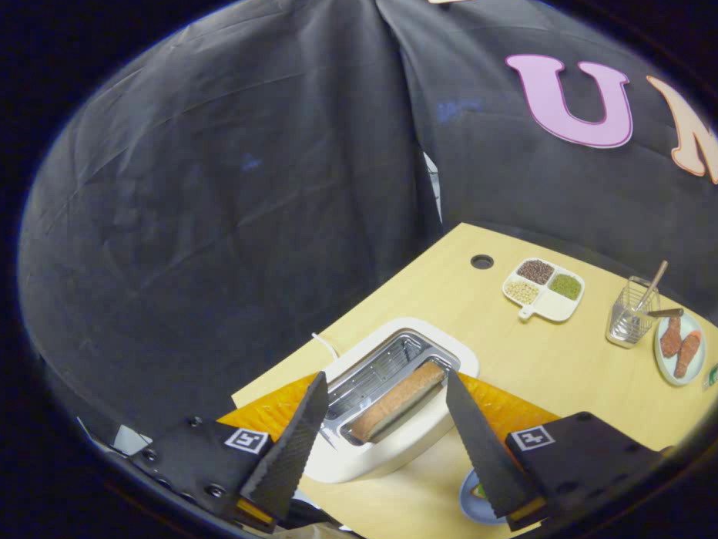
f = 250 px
* **the pale wooden desk seen at (557, 362) z distance from camera:** 27.9 cm.
* **distance between the point at (232, 327) and the white toaster seen at (387, 447):** 57.2 cm.
* **depth to the orange mat seen at (272, 412):** 9.0 cm.
* **measured depth of the white toaster seen at (387, 447):** 14.1 cm.
* **depth reading for the point at (573, 364):** 26.2 cm.
* **more remote of the point at (603, 208) and the point at (232, 327):** The point at (232, 327).
* **measured distance the orange mat seen at (272, 412) to the pale wooden desk seen at (557, 362):** 40.6 cm.
* **the point at (472, 185) camera range:** 60.2 cm.
